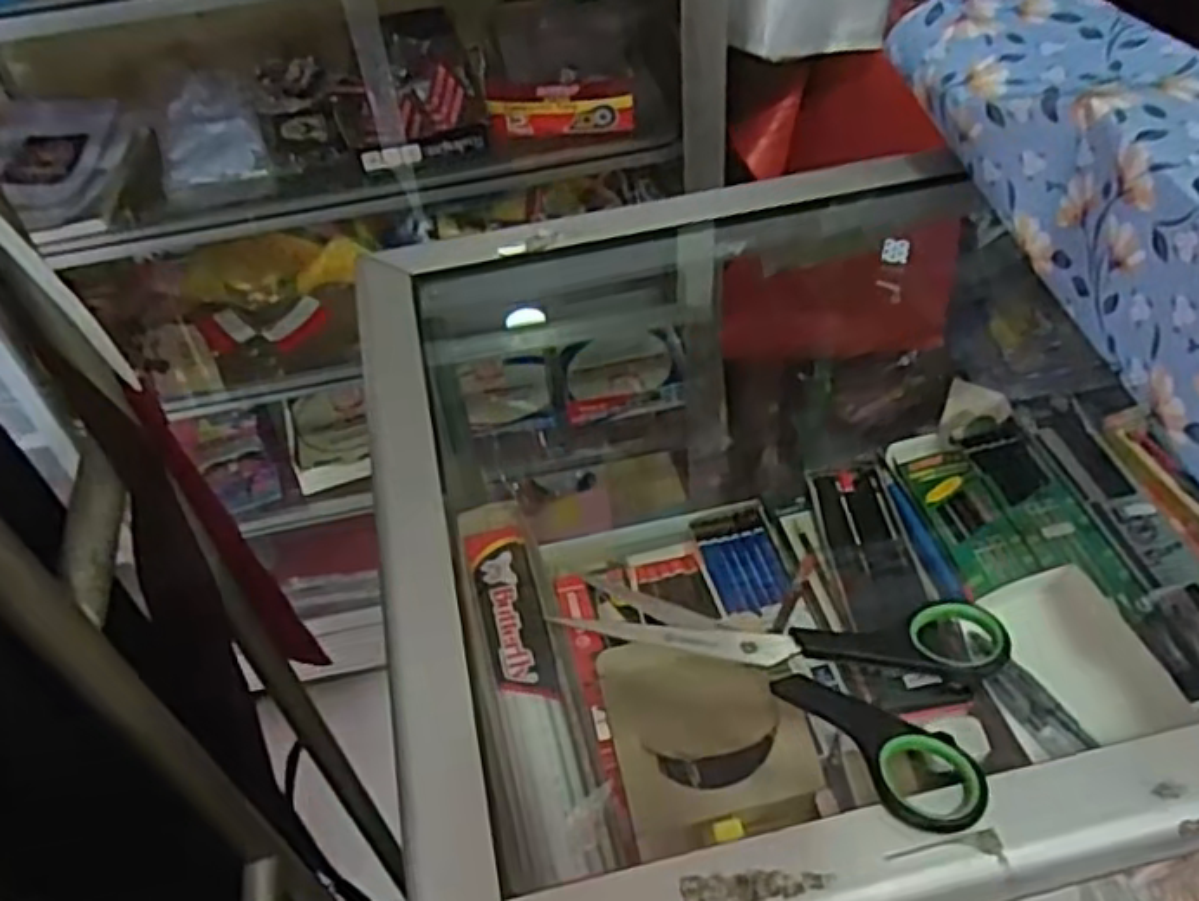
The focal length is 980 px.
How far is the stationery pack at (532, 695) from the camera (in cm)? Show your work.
Edge pixels: (510, 501), (570, 879)
Physical size across the view ≈ 23.2 cm
Size in the image = sqrt((570 - 510)^2 + (879 - 501)^2) = 383 px
Depth = focal length * physical size / size in the image = 980 * 23.2 / 383 = 59.4 cm
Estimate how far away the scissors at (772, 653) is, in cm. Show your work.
Edge pixels: (590, 581), (987, 808)
Physical size across the view ≈ 16.5 cm
Size in the image = sqrt((987 - 590)^2 + (808 - 581)^2) = 457 px
Depth = focal length * physical size / size in the image = 980 * 16.5 / 457 = 35.4 cm
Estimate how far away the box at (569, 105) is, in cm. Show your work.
Edge pixels: (487, 113), (635, 105)
Physical size across the view ≈ 15.5 cm
Size in the image = sqrt((635 - 487)^2 + (113 - 105)^2) = 148 px
Depth = focal length * physical size / size in the image = 980 * 15.5 / 148 = 102.6 cm
